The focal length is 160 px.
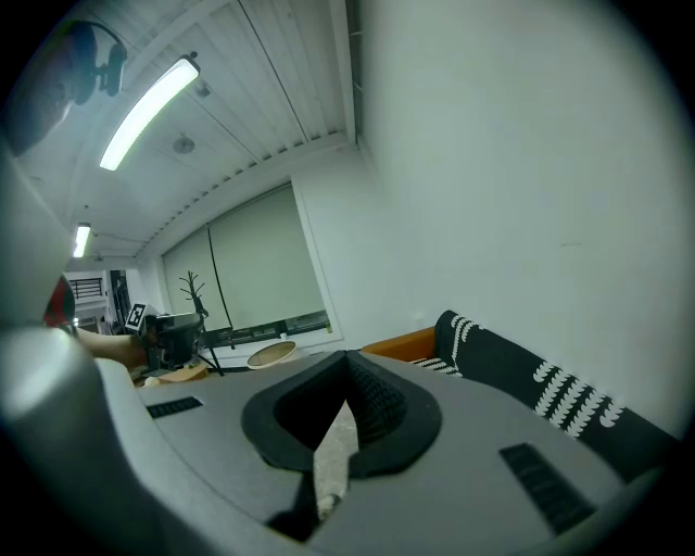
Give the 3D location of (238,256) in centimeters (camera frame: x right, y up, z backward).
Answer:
(-154.1, 24.8, -202.8)

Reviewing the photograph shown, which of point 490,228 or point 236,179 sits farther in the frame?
point 236,179

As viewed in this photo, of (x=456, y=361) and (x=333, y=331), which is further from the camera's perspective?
(x=333, y=331)

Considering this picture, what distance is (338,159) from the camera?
1.737m

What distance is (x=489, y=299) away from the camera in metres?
0.577

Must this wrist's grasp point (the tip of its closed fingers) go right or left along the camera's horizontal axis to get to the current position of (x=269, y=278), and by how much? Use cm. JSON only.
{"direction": "left", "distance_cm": 101.3}

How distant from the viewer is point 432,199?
818 millimetres

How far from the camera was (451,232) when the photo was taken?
0.752 m

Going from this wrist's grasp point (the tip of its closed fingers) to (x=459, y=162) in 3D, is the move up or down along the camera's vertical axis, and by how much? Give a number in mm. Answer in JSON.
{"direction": "up", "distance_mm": 508}

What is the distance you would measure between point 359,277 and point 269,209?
1.466 meters

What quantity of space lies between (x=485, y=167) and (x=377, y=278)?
144.9 cm

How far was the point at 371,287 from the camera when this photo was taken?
1.797m

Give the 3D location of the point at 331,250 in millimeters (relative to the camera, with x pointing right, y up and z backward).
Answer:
(-195, 271, -1805)

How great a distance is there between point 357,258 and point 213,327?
2.546 meters

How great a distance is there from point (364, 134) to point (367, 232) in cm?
115.9

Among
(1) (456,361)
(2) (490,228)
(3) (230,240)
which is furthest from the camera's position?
(3) (230,240)

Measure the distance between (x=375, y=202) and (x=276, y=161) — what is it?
52.95 inches

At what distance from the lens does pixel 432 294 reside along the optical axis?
1.167 m

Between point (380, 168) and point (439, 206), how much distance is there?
99.1 cm

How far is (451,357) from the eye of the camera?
2.510ft

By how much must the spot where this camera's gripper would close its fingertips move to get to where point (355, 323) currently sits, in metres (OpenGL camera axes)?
(0.080, -0.503, -1.734)

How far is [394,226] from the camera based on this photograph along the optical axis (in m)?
1.603

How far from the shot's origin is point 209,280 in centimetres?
210.9

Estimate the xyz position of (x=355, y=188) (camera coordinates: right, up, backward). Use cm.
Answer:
(7.2, 98.2, -174.4)

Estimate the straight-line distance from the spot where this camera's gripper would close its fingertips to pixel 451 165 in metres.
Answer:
0.836

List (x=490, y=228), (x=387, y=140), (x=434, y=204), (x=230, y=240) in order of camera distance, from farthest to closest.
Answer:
(x=230, y=240) → (x=387, y=140) → (x=434, y=204) → (x=490, y=228)

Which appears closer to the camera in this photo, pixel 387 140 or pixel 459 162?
pixel 459 162
